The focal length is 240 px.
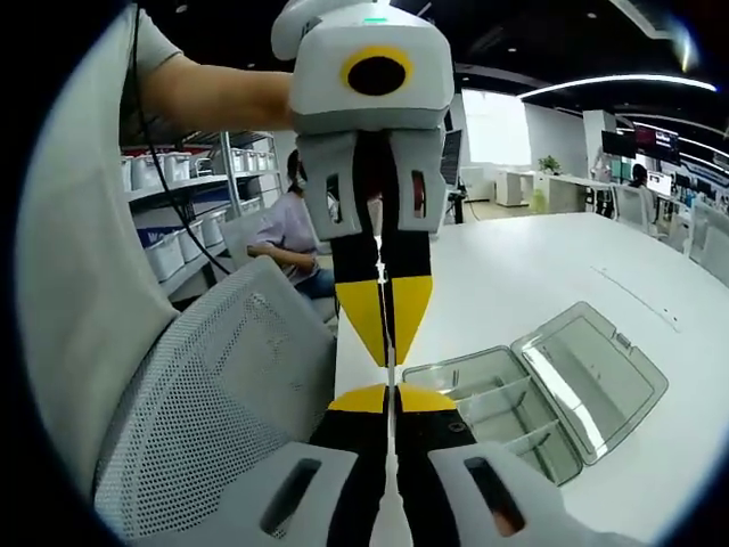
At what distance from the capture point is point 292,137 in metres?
3.318

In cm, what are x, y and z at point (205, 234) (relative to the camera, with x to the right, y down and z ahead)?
(-141.4, -34.0, 150.7)

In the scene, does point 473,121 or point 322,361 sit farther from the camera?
point 473,121

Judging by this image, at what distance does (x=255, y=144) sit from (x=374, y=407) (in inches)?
149.57

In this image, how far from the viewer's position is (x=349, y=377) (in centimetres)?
28.1

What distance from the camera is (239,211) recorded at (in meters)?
1.842

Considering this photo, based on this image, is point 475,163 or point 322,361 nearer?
point 322,361

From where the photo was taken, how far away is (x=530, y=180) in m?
3.587

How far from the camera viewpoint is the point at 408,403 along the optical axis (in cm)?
9.0

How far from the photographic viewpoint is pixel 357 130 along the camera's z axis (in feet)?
0.357

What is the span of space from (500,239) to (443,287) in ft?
1.052

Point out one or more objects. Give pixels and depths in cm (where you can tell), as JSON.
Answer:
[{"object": "seated person", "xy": [291, 228]}, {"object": "clear plastic guide fixture", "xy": [484, 393]}, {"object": "thin clear divider", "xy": [391, 376]}, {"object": "white table", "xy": [535, 274], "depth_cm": 43.6}]

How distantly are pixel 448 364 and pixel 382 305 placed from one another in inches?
5.74

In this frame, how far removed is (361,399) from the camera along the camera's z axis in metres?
0.089

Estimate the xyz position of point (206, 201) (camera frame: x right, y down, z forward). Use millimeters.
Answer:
(-1640, -704, 1706)

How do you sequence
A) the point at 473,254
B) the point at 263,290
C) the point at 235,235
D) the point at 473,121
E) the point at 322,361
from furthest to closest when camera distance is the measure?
the point at 473,121
the point at 235,235
the point at 473,254
the point at 322,361
the point at 263,290

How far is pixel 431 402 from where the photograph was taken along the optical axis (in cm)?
8.9

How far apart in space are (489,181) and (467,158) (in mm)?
641
